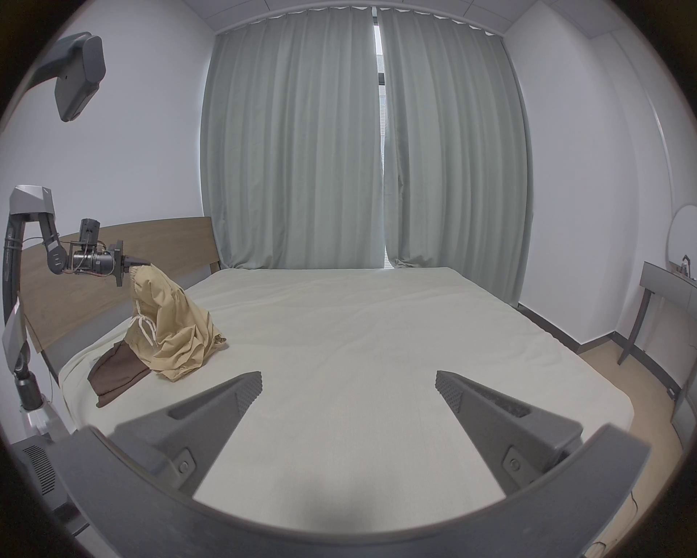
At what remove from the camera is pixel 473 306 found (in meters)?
0.761

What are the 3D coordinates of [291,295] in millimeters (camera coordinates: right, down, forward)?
(-291, 85, 937)

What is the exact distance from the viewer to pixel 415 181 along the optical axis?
121.1 centimetres

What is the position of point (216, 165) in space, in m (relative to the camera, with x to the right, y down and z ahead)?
(-1.091, -0.936, 1.206)

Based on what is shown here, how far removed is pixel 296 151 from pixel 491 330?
1566 millimetres

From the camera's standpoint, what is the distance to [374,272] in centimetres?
132.8

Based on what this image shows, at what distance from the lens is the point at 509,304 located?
1.460 metres

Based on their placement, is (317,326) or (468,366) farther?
(317,326)

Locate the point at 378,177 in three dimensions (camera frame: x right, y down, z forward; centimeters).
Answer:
(22.2, -73.5, 125.0)

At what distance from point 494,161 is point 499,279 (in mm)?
1004

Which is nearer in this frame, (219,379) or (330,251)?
(219,379)

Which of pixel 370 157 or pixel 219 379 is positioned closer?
pixel 219 379

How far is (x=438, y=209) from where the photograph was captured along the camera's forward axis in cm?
128.7

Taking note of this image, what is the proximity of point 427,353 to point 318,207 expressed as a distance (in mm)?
1202

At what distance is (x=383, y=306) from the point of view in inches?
32.11

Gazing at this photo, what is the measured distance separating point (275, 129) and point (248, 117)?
11.34 inches

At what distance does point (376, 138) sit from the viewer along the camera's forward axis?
1156 millimetres

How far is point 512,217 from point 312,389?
72.65 inches

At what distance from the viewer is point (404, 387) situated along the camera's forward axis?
38.8 cm

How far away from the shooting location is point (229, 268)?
57.60 inches

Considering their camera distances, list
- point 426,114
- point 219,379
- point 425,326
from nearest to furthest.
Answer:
point 219,379, point 425,326, point 426,114

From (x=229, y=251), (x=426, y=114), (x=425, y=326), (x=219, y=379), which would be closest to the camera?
(x=219, y=379)

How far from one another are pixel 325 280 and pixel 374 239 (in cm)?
50.9
